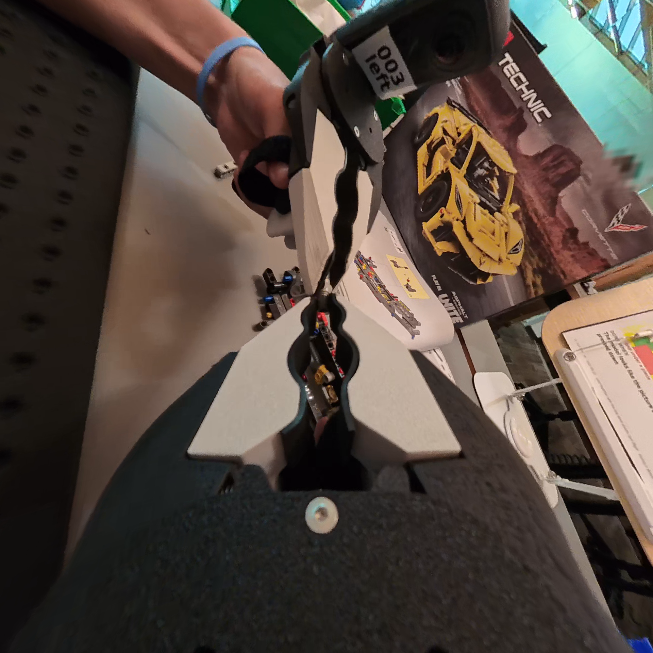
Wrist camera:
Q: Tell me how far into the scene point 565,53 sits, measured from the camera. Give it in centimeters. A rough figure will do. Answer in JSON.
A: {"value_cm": 340}
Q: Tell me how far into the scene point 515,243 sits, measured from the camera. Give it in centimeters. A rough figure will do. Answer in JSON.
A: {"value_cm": 39}
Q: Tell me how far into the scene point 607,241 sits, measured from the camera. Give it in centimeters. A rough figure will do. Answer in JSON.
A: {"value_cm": 33}
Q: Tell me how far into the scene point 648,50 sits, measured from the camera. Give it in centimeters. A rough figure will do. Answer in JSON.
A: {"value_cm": 326}
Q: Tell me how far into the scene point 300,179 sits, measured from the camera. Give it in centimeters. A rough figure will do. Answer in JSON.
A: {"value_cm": 14}
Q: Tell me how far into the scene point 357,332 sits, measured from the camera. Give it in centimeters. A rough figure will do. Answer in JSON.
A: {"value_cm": 10}
